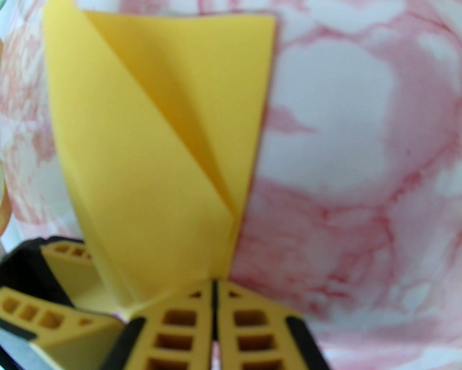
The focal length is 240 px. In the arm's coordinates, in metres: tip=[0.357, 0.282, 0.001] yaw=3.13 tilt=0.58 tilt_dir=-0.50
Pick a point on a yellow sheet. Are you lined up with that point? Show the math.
Yellow sheet: pixel (156, 103)
Spot straight below the gripper: (226, 292)
Offset right in the picture ≈ -0.021 m
Offset up in the picture ≈ 0.075 m
Picture right, in the arm's axes = (cos(yaw), sin(yaw)) = (cos(3.13), sin(3.13)) = (-1.000, 0.012)
Picture up, in the arm's axes = (-sin(yaw), cos(yaw)) = (-0.012, -1.000)
Move = offset right × picture right + offset up × picture up = -0.021 × (-1.000, 0.012) + 0.075 × (-0.012, -1.000) = (0.020, -0.075) m
New position = tip + move = (0.357, 0.282) + (0.020, -0.075) = (0.377, 0.207) m
Distance to move = √(0.020² + (-0.075)²) = 0.078 m
Lined up (within 0.02 m)? 0.078 ≥ 0.02, so no
